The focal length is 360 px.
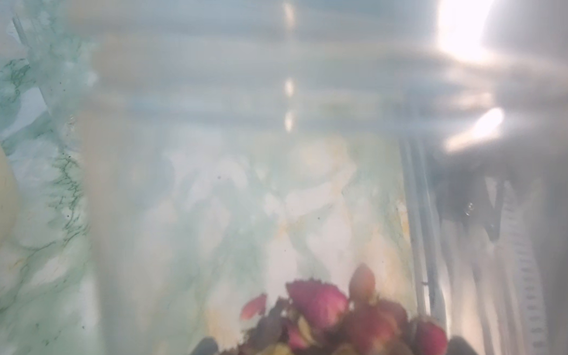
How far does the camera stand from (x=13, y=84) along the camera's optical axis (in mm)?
409

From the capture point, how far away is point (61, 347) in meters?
0.28

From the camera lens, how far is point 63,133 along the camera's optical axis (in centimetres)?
38.4

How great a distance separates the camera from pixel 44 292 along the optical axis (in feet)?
0.97

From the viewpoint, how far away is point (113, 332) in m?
0.31

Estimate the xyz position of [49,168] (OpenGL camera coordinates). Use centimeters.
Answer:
(-21.1, 1.0, -35.8)

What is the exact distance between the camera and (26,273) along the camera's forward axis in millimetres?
302

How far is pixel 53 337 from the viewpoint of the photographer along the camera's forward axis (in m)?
0.28

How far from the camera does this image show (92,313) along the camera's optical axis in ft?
0.96

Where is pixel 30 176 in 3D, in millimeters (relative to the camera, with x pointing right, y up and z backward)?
(-221, 3, -350)

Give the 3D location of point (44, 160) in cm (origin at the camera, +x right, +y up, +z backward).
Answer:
(-21.7, 1.7, -36.1)

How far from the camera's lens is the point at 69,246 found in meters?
0.32
